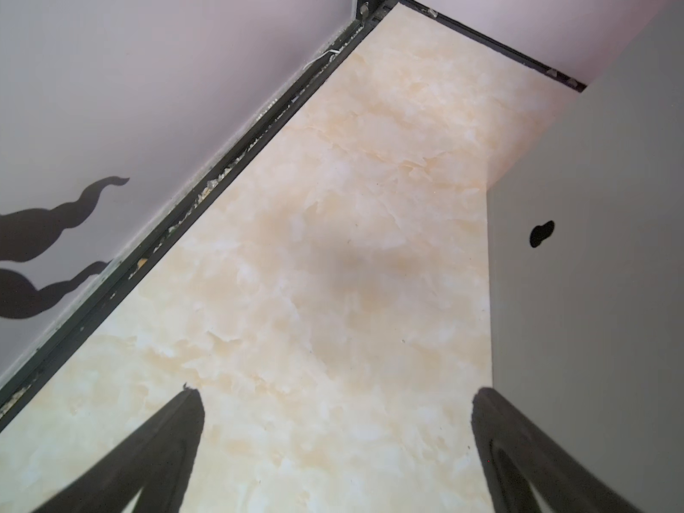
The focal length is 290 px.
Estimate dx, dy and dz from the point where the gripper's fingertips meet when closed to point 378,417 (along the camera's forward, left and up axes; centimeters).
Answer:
(12.0, -3.0, -6.3)

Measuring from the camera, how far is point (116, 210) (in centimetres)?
26.0

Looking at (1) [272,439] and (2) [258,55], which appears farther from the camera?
(2) [258,55]

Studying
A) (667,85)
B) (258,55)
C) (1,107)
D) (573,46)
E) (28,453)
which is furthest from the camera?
(573,46)

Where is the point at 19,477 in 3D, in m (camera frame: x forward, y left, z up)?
(0.190, 0.213, -0.136)

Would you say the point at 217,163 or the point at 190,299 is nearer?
the point at 190,299

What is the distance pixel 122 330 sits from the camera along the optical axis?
0.728ft

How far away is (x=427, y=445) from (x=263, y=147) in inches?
11.33

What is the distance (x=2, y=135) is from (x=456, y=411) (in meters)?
0.35

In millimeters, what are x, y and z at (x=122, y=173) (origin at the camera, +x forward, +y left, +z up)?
(247, 196, 70)

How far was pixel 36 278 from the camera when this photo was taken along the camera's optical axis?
9.13 inches

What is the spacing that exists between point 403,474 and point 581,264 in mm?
170

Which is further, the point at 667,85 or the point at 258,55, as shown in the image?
the point at 258,55

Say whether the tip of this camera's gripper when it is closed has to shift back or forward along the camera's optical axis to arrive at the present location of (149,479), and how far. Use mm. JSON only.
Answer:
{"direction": "back", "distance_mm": 19}

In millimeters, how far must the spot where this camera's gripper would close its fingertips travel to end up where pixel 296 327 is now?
140

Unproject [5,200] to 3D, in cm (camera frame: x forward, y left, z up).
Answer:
(18.7, 22.9, 3.5)

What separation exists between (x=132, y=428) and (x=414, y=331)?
0.22 metres

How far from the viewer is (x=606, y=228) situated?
151 millimetres

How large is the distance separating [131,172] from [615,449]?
0.37m

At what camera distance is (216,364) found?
0.22 meters

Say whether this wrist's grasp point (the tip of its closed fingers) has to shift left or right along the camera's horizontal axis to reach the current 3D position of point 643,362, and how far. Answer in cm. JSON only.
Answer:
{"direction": "right", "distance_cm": 13.0}

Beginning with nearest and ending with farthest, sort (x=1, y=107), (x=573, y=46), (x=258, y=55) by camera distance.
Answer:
1. (x=1, y=107)
2. (x=258, y=55)
3. (x=573, y=46)

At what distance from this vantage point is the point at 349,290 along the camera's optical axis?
244 mm

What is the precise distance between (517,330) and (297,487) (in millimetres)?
183

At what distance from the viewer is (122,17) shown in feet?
0.61

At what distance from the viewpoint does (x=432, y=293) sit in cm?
24.9

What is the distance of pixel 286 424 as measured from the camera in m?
0.21
